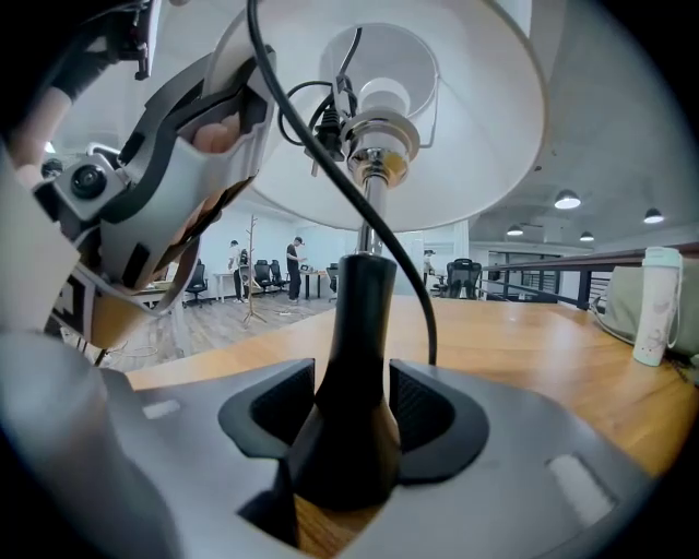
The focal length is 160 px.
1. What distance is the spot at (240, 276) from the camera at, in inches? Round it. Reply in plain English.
The distance from the camera to the spot at (240, 276) is 127 in.
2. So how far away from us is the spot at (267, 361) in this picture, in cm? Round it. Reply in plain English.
Measured from the camera, the spot at (267, 361) is 22 cm away.
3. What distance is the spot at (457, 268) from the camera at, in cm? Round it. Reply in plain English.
The spot at (457, 268) appears at a camera distance of 245 cm.
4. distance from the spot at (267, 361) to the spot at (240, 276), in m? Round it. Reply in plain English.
A straight line from the spot at (267, 361) to the spot at (240, 276) would be 3.78 m long.
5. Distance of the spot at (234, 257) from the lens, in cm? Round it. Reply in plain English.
The spot at (234, 257) has a depth from the camera of 319 cm.
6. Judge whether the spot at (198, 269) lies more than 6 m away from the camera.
No.
